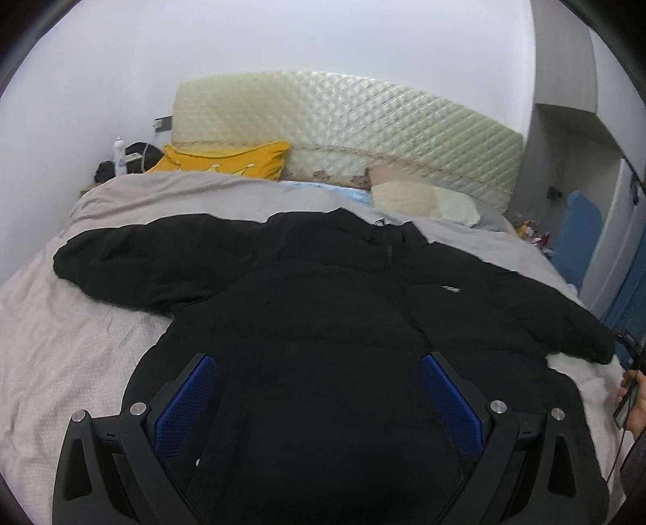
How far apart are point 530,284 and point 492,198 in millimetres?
802

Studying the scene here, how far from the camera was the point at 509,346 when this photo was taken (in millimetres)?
235

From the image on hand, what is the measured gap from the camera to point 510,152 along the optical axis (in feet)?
2.567

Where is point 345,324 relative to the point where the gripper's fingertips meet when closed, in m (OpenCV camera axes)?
(0.025, 0.007, 0.103)

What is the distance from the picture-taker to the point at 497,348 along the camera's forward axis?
0.231 metres

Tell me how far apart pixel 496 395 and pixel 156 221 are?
1.620 feet

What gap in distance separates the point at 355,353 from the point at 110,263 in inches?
14.59

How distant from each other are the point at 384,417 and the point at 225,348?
0.142m

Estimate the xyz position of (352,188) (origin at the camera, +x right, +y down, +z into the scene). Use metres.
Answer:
(0.127, -0.357, 0.920)

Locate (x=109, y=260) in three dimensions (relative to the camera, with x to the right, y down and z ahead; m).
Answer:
(-0.329, -0.031, 0.286)

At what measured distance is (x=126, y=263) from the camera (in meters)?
0.284

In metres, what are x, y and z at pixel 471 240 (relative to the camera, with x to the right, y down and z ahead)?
(0.426, -0.113, 0.601)

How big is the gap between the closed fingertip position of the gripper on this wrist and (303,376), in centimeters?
7.0

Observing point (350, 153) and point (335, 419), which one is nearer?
point (335, 419)

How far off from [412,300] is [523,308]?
22.2cm

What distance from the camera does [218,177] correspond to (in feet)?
2.301

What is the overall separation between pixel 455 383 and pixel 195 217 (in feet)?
1.245

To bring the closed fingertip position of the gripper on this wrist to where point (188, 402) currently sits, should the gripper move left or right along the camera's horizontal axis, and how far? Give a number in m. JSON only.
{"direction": "left", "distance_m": 0.051}

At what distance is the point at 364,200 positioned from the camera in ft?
2.639

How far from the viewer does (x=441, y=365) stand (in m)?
0.090

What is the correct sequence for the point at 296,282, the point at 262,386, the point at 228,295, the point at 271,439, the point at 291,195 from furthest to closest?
the point at 291,195 → the point at 296,282 → the point at 228,295 → the point at 262,386 → the point at 271,439

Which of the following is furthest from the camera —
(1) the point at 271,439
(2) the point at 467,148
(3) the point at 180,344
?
(2) the point at 467,148

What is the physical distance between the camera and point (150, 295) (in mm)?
270

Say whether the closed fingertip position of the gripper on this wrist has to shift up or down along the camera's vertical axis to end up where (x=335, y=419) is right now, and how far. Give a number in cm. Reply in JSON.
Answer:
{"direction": "down", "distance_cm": 6.5}

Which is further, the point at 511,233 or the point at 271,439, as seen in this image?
the point at 511,233

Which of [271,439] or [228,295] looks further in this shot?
[228,295]

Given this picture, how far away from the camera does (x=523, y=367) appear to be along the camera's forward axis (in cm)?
20.9
